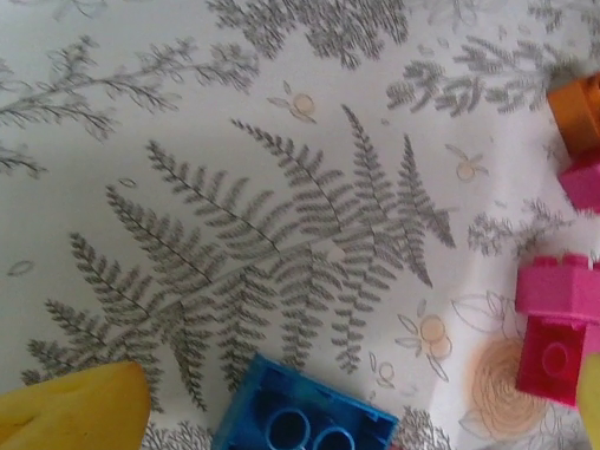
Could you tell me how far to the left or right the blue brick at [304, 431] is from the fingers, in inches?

About 0.7 in to the left, I think.

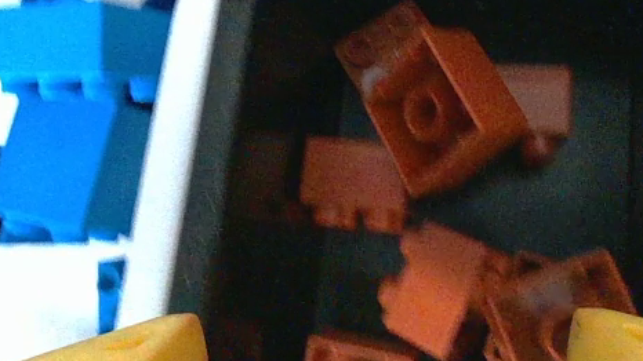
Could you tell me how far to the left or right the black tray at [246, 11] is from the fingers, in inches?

About 1.2 in to the left, I think.

